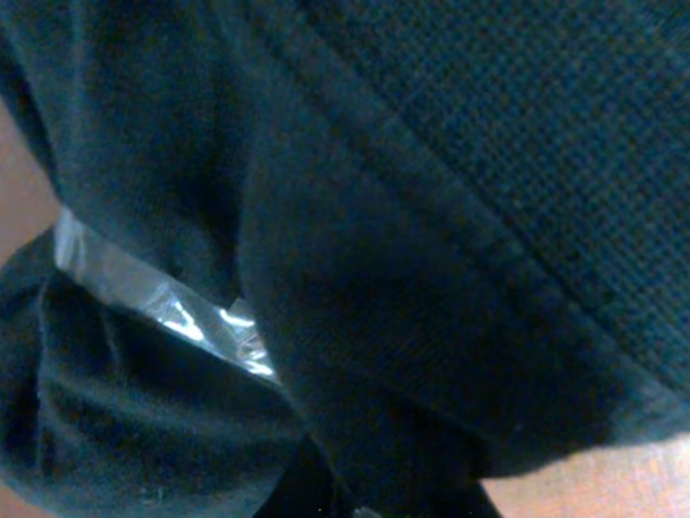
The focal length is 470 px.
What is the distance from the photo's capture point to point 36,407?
0.445 feet

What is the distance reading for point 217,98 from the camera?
94 millimetres

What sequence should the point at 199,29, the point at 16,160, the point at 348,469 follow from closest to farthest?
the point at 348,469 < the point at 199,29 < the point at 16,160

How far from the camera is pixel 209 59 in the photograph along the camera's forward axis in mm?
92

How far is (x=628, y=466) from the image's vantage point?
0.367ft

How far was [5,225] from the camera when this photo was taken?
0.388 ft

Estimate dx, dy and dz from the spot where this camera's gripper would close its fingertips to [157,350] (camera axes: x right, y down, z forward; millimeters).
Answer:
(-50, -11, 27)

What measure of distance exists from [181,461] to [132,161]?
0.080 meters

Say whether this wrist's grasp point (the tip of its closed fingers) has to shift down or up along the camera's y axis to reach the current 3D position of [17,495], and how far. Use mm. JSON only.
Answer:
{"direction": "down", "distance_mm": 44}

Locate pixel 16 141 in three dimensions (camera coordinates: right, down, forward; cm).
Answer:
(-7.6, -2.7, 10.9)

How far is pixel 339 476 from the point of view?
0.064 meters

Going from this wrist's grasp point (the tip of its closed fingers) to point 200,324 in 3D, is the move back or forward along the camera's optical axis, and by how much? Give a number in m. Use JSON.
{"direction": "forward", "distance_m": 0.020}

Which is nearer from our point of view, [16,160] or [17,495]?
[16,160]

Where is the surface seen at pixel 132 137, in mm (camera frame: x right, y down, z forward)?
(-44, -25, 98)

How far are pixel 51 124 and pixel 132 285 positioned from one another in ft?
0.133

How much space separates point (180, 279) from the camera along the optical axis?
0.110 metres

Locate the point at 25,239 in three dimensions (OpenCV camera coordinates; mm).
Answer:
(-81, -5, 119)

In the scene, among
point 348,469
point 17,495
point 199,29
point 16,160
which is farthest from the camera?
point 17,495

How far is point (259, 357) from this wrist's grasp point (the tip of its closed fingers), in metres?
0.031

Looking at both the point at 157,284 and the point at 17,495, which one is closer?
the point at 157,284

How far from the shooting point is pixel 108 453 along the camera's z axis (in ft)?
0.417

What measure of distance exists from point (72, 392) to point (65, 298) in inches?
1.00

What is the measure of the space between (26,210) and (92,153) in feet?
0.104

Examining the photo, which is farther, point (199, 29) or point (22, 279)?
point (22, 279)

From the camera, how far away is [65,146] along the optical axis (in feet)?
0.341

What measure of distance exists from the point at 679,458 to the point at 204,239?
0.122 meters

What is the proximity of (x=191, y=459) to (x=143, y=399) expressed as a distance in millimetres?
21
